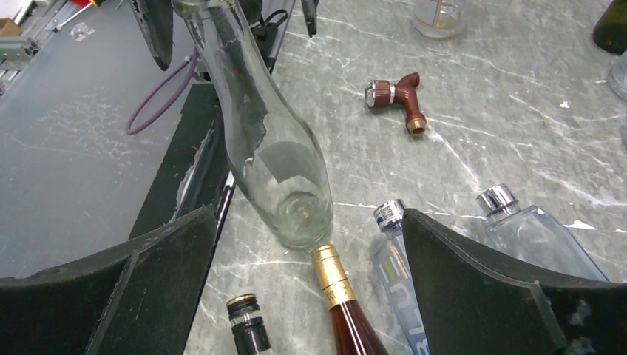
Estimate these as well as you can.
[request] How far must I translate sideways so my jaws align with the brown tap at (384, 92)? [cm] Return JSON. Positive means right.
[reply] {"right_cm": 9.4}
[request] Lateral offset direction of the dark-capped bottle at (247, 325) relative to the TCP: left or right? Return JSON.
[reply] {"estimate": "left"}
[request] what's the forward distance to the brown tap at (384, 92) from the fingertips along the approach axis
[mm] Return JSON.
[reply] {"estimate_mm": 294}
